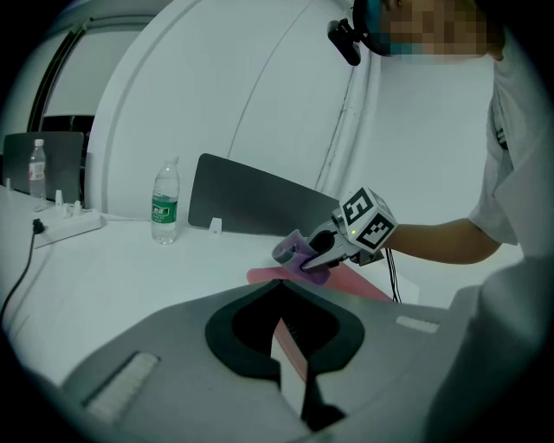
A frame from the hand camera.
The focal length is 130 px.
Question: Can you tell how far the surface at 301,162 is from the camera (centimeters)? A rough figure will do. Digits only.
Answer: 65

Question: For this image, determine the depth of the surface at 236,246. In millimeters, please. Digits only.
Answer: 418

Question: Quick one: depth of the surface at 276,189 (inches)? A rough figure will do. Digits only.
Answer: 19

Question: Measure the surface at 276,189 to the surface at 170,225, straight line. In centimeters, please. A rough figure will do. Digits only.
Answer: 36

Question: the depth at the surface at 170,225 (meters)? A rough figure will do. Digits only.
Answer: 0.28

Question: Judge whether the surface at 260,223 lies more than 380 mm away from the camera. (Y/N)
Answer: Y.

